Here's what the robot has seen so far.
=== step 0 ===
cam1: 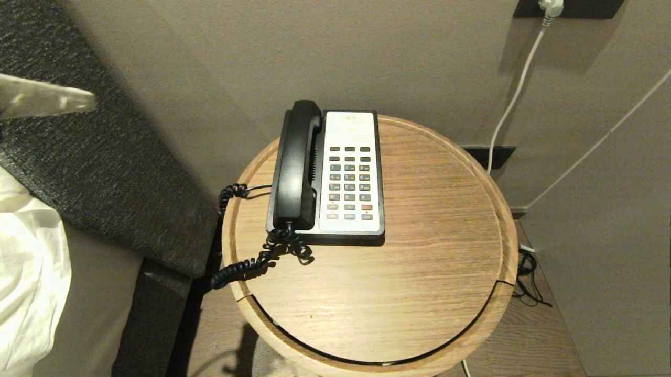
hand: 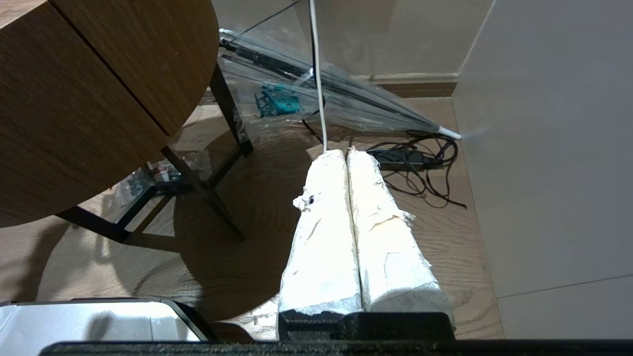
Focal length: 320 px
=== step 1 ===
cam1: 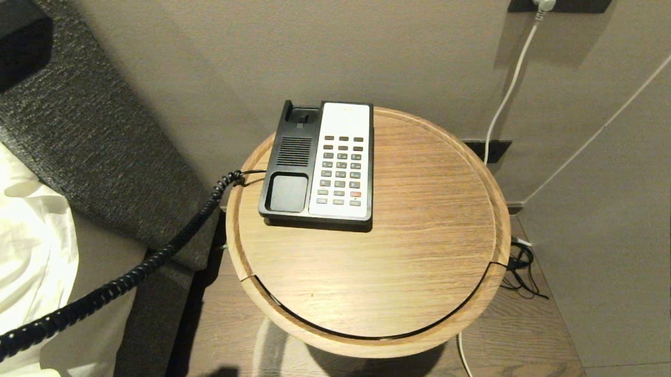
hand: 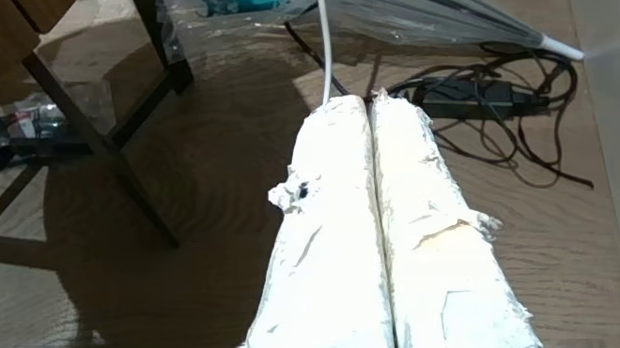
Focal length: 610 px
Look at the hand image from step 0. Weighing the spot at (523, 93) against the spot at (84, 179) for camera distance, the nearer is the spot at (84, 179).
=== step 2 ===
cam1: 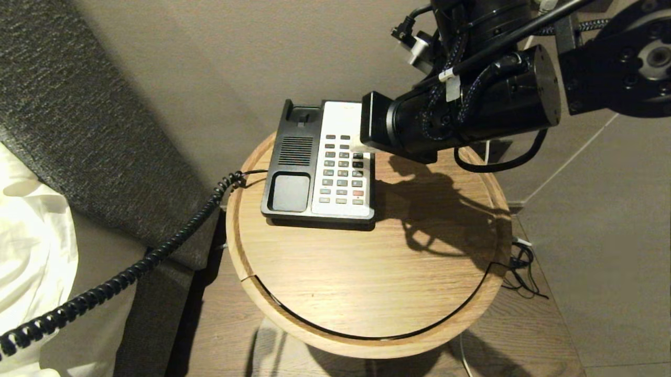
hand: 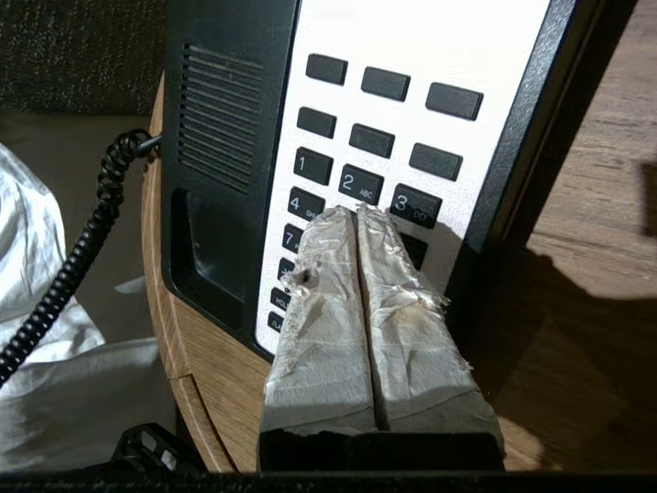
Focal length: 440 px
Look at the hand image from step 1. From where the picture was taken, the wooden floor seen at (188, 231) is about 0.745 m away.
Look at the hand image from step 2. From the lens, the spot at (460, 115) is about 0.120 m away.
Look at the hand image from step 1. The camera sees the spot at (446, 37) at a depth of 0.799 m.
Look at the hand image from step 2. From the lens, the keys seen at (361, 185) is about 0.142 m away.
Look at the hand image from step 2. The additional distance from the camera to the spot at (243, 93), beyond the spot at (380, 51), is 0.033 m.
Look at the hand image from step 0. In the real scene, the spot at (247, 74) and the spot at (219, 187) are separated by 0.278 m, point to point.
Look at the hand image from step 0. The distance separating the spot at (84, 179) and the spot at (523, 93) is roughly 0.624 m.
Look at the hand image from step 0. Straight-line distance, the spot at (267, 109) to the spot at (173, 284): 0.436 m.
